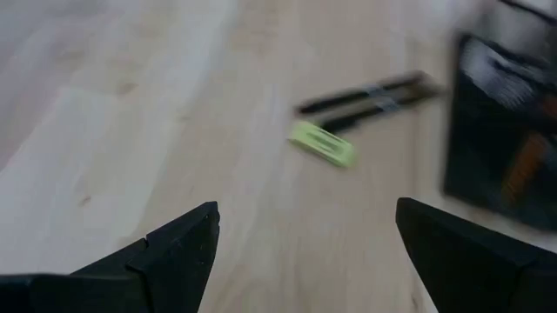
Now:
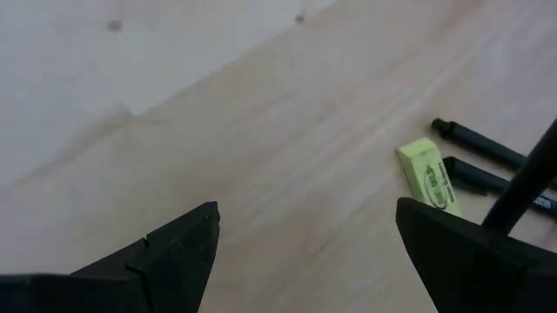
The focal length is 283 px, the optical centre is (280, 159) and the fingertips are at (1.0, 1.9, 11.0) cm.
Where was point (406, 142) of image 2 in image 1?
[290, 131]
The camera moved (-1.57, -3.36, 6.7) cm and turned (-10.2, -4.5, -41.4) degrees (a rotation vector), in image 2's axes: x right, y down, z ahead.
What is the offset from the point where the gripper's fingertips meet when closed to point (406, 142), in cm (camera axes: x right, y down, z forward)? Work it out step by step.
In image 1: (290, 131)
Lens distortion: small
Without the rotation = (290, 131) rotated by (10.2, 4.5, 41.4) degrees = (346, 105)
Parallax in x = 346 − 406 = -60 px
Pixels from centre = 346 − 280 = 66 px
Depth = (focal length × move right − pixels from centre × move ahead) ÷ parallax = (283 × (-1.57) − 66 × 6.7) ÷ (-60) = (-444.31 − 442.2) ÷ (-60) = -886.51 ÷ (-60) = 14.8 cm
Right of the camera = (x − centre x) × depth ÷ focal length = (406 − 280) × 14.8 ÷ 283 = 6.6 cm
Down from the camera = (y − centre y) × depth ÷ focal length = (142 − 159) × 14.8 ÷ 283 = -0.9 cm
Offset = (right, down, depth) − fingertips = (6.6, -0.9, 14.8) − (1.0, 1.9, 11.0) = (5.6, -2.8, 3.8) cm
Between the fingers? no
